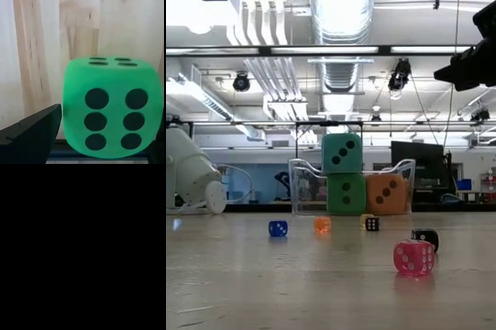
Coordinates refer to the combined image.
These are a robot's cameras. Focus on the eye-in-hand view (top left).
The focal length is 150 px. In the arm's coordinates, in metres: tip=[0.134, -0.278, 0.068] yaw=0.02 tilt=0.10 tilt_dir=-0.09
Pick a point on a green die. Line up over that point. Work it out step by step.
Green die: at (112, 115)
Going straight down, the gripper lands at: (115, 109)
Offset right in the image: about -0.003 m
Offset up in the image: about -0.004 m
Image right, in the arm's axes = (cos(yaw), sin(yaw)) = (cos(0.02), sin(0.02)) = (1.000, 0.020)
Image up, in the arm's axes = (-sin(yaw), cos(yaw)) = (-0.020, 1.000)
Move = offset right * image right + offset up * image up = -0.003 * (1.000, 0.020) + (-0.004) * (-0.020, 1.000) = (-0.003, -0.004) m
New position = tip + move = (0.134, -0.278) + (-0.003, -0.004) = (0.131, -0.282) m
Length of the move = sqrt((-0.003)^2 + (-0.004)^2) = 0.005 m
Lined up already (within 0.02 m)? 0.005 < 0.02, so yes
